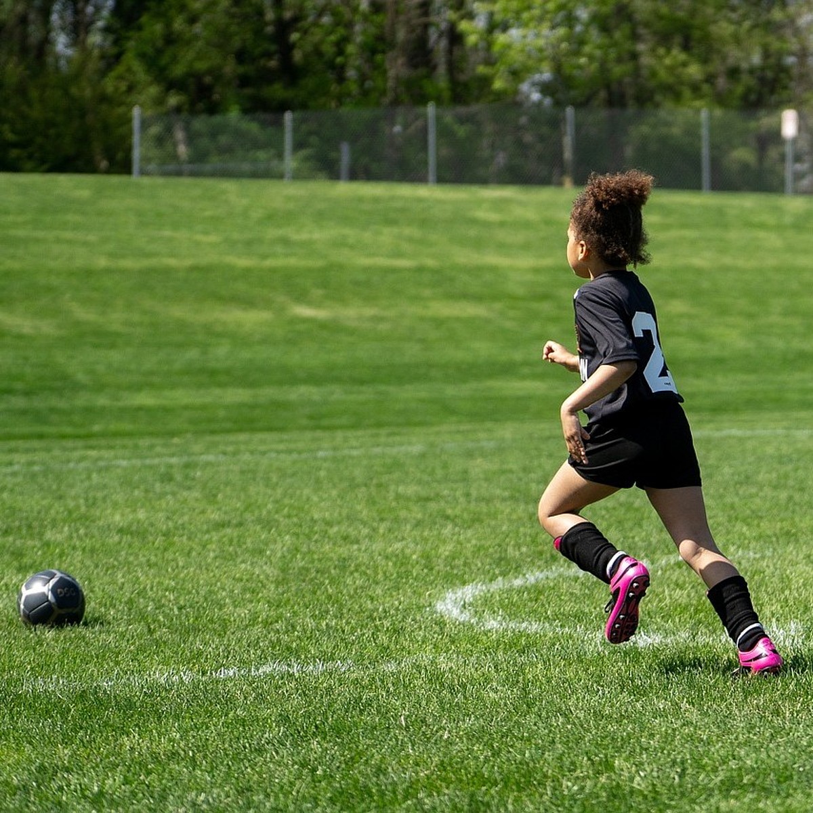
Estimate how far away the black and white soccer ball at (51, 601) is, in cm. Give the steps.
Opposite edges: (17, 598), (85, 598)
Actual size ≈ 32.9 cm
Size in pixels = 85 − 17 = 68 px
Focal length ≈ 2500 px
Depth = focal length × actual size ÷ size in pixels = 2500 × 32.9 ÷ 68 = 1209.6 cm
